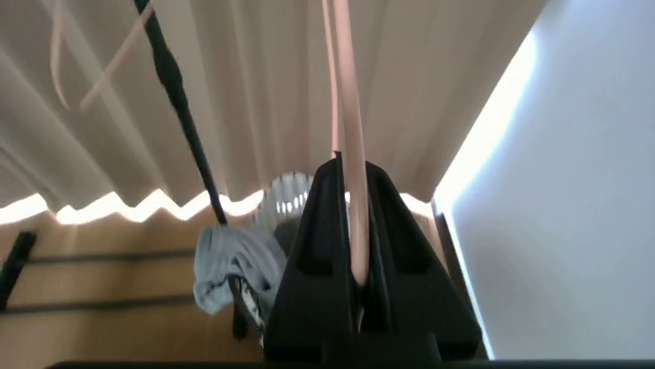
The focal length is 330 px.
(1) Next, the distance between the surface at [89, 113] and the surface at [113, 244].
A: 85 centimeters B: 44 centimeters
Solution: B
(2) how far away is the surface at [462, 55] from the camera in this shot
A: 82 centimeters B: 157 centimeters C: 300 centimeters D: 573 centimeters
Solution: A
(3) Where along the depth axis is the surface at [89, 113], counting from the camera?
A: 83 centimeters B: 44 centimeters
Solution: A
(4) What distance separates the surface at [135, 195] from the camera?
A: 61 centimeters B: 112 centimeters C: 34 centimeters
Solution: B
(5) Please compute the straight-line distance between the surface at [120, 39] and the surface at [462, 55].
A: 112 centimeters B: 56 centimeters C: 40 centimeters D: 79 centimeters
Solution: D
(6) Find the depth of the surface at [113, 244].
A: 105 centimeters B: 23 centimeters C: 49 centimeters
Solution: A
